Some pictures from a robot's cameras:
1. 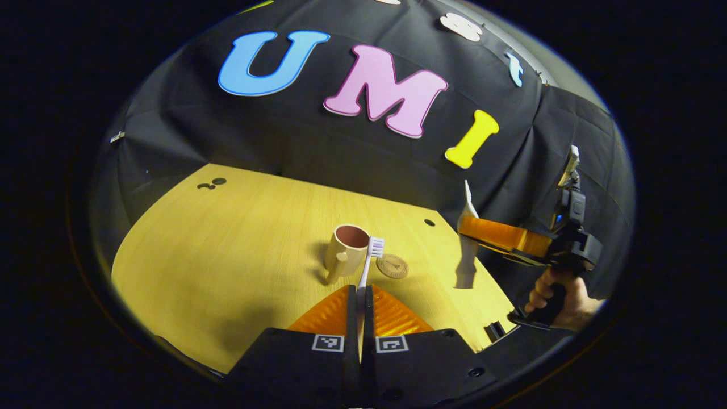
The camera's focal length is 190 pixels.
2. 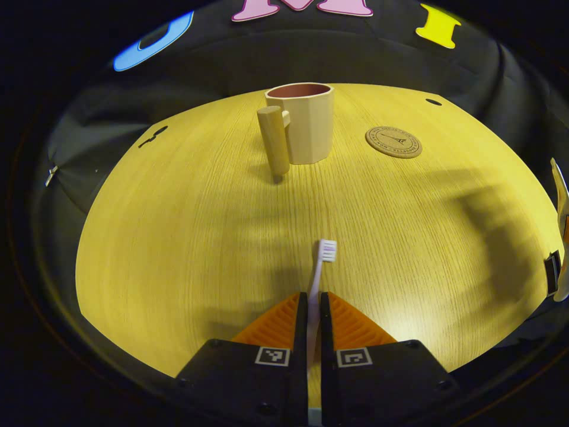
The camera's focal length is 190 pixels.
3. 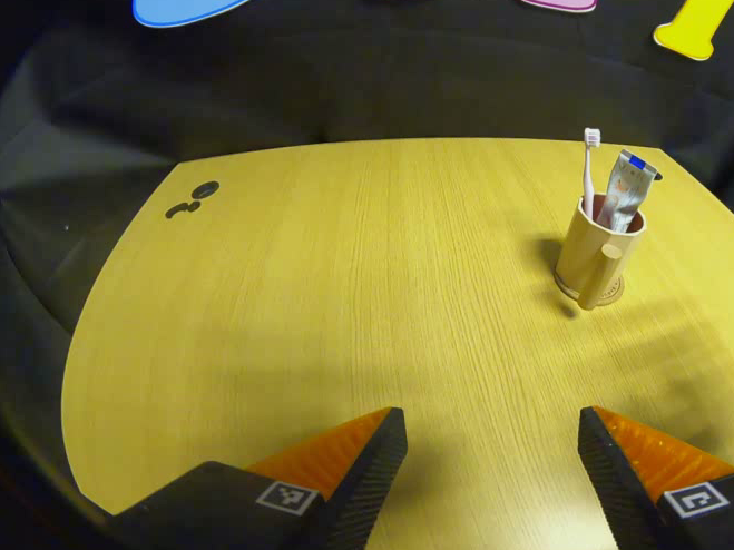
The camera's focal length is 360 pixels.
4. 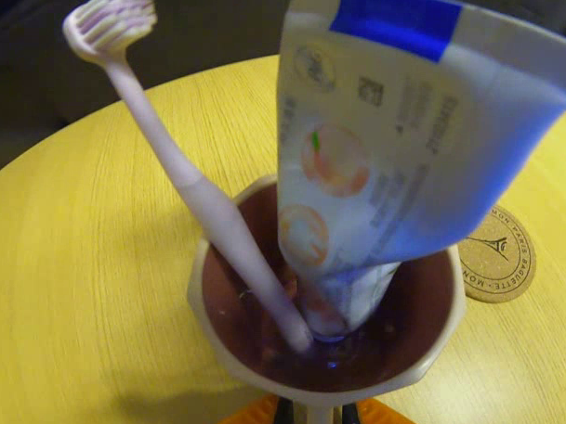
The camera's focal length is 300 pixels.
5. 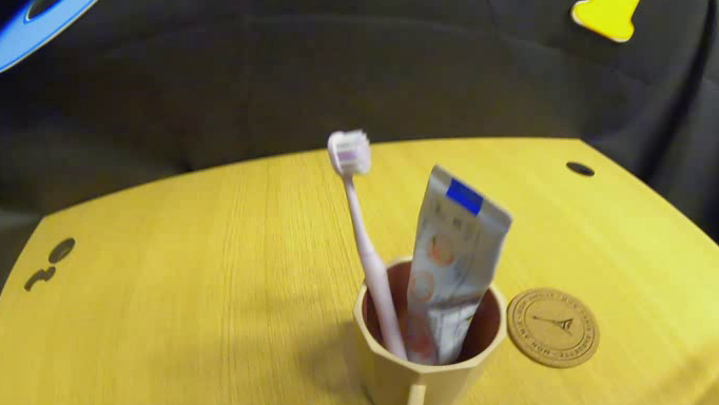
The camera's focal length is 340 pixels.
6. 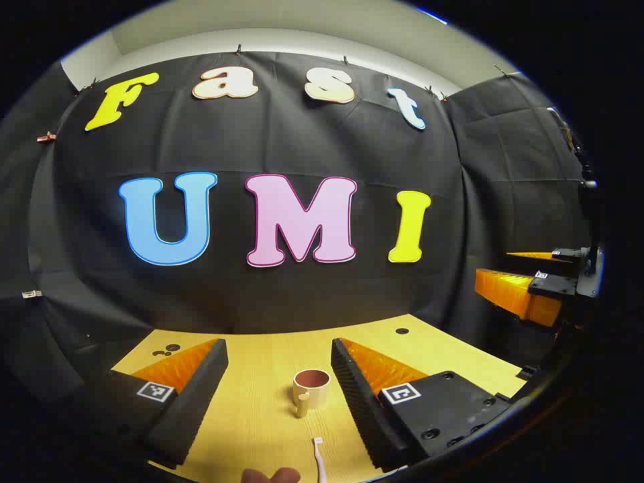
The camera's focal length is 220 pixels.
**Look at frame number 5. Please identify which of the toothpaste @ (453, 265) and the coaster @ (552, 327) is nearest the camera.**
the toothpaste

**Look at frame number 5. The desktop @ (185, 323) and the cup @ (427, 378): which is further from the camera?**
the desktop

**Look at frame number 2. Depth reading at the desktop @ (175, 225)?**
21.2 cm

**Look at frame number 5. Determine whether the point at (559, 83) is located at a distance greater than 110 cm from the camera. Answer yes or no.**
no

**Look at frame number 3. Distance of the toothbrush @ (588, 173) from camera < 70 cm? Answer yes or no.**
yes

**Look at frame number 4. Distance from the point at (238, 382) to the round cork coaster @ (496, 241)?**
21.2 cm

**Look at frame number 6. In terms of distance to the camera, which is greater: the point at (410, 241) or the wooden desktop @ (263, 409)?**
the point at (410, 241)

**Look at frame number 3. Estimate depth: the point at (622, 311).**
32.2 cm

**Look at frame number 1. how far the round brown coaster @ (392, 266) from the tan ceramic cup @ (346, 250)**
18.3 cm

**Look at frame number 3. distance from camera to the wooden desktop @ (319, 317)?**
37.5 cm

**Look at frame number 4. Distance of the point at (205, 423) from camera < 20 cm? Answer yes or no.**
yes

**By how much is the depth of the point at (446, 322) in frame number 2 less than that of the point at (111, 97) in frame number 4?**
24.1 cm

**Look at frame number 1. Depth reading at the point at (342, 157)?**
61.0 cm

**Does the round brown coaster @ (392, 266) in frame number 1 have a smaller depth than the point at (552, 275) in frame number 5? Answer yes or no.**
no

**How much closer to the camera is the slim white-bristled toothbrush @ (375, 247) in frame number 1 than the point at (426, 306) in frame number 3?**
19.2 cm

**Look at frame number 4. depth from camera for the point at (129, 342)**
16.0 cm

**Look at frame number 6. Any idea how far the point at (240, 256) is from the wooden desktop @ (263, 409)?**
49.6 cm

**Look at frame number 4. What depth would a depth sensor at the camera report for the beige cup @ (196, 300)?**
8.5 cm

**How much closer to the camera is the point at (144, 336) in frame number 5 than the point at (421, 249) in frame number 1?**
30.5 cm

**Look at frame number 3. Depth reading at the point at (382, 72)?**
49.2 cm

